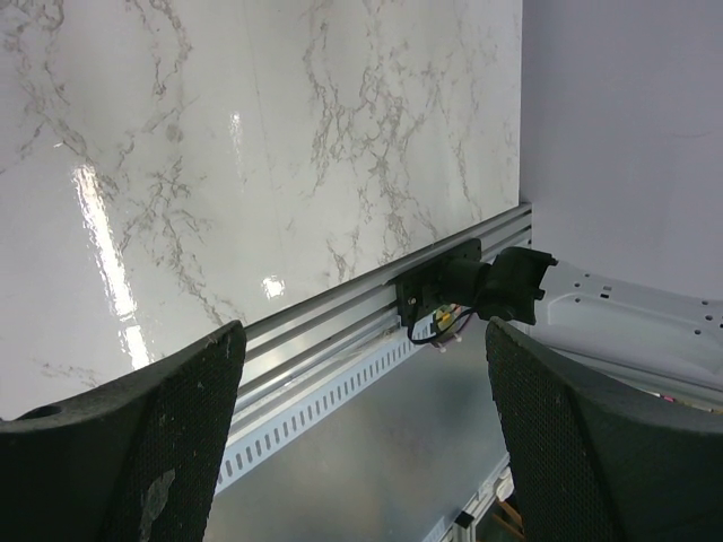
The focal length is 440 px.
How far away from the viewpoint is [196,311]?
35.7 cm

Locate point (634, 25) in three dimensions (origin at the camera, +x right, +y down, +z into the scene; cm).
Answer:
(38.4, -35.8, 63.2)

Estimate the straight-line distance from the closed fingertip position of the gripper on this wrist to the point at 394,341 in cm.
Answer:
42.1

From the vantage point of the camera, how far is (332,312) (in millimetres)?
474

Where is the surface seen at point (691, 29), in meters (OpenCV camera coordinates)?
(0.438, -0.329, 0.594)

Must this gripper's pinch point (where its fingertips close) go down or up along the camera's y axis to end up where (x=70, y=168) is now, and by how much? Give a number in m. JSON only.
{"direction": "up", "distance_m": 0.085}

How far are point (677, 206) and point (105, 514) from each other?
805mm

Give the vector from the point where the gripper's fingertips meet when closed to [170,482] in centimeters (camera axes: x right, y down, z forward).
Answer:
(-4.1, 2.7, -5.4)

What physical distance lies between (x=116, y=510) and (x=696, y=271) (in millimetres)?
826

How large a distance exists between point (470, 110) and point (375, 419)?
17.23 inches

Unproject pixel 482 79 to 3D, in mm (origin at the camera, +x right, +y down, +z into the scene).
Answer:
(164, -276, 628)

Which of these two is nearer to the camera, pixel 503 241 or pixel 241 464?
pixel 241 464

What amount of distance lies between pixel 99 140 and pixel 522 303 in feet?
1.40

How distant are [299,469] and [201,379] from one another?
0.40m

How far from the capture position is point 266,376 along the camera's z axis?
0.42m

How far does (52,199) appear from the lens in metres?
0.27

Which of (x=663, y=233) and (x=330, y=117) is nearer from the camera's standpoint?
(x=330, y=117)

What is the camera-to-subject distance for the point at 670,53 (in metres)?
0.62

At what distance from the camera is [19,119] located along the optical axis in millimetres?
255

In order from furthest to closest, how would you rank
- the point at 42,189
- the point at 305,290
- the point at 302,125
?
the point at 305,290 → the point at 302,125 → the point at 42,189

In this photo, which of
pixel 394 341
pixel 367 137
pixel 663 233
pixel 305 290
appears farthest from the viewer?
pixel 663 233

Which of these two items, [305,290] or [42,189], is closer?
[42,189]

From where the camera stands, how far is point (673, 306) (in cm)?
43.5

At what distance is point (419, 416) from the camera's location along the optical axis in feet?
2.08

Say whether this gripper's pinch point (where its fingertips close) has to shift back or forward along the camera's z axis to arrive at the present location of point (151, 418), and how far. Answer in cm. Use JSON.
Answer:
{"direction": "back", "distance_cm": 6.2}

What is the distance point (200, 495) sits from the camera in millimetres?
112

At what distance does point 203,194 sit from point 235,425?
207 millimetres
